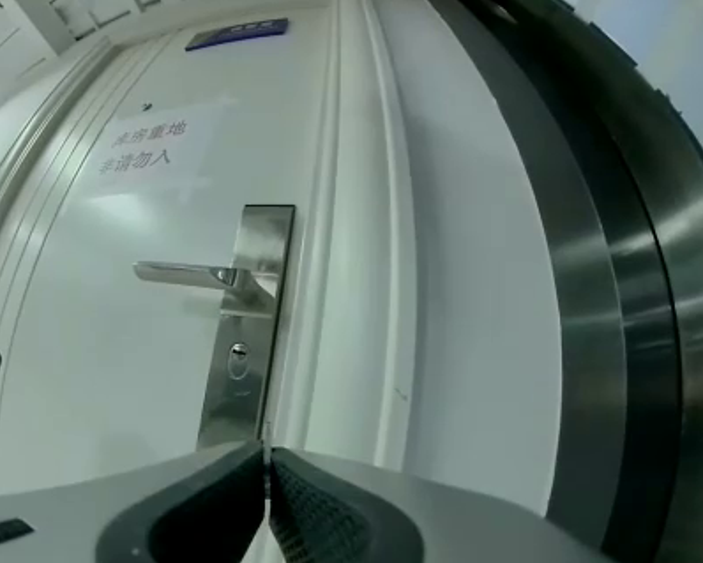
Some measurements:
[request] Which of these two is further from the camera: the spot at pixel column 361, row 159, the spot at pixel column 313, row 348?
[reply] the spot at pixel column 361, row 159
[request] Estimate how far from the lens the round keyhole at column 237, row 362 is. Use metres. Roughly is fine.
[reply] 0.26 m
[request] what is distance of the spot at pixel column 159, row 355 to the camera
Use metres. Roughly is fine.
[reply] 0.26 m
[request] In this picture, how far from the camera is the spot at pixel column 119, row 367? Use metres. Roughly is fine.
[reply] 0.24 m
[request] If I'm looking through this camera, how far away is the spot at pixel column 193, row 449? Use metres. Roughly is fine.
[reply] 0.22 m
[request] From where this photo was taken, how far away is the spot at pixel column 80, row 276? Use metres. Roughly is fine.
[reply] 0.28 m
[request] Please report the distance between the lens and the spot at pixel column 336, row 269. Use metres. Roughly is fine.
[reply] 0.28 m
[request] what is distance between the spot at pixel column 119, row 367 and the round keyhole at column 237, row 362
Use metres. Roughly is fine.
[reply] 0.17 m
